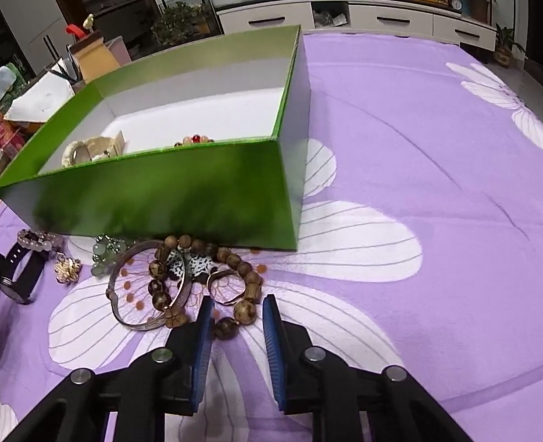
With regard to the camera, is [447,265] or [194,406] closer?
[194,406]

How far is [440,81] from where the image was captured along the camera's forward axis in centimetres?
25.9

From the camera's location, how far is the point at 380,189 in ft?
0.553

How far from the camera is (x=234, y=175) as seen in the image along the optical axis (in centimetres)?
10.9

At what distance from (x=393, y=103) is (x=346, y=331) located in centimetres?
22.2

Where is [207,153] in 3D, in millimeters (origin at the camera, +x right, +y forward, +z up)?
(-24, 100, 26)

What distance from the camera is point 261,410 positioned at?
100mm

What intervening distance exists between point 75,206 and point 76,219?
0.021m

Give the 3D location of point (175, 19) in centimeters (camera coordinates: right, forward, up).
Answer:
(-61.0, 141.4, 143.0)

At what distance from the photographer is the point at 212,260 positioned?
155mm

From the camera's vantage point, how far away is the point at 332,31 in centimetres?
141.4

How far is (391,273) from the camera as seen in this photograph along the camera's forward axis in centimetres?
13.2

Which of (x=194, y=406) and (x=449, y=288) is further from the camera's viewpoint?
(x=449, y=288)

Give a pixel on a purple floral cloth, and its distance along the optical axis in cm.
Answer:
(396, 133), 20.2 cm

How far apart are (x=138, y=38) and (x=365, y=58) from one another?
12.114 ft

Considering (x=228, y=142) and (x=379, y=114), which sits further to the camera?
(x=379, y=114)

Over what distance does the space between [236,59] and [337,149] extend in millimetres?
150

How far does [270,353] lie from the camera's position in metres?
0.091
